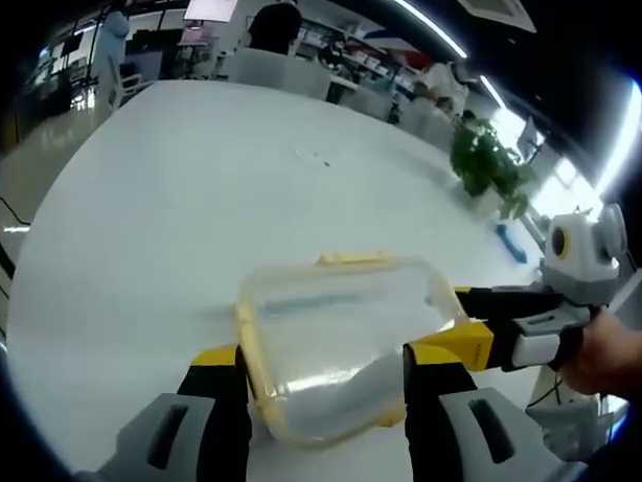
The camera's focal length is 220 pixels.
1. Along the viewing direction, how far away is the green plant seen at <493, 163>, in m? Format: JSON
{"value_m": 0.486}
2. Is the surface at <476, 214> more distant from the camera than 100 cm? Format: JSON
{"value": false}
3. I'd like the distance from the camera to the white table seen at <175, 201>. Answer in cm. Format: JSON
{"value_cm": 21.9}
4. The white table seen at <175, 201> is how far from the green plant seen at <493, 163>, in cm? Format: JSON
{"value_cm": 76.2}
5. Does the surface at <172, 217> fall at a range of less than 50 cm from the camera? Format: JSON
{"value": true}
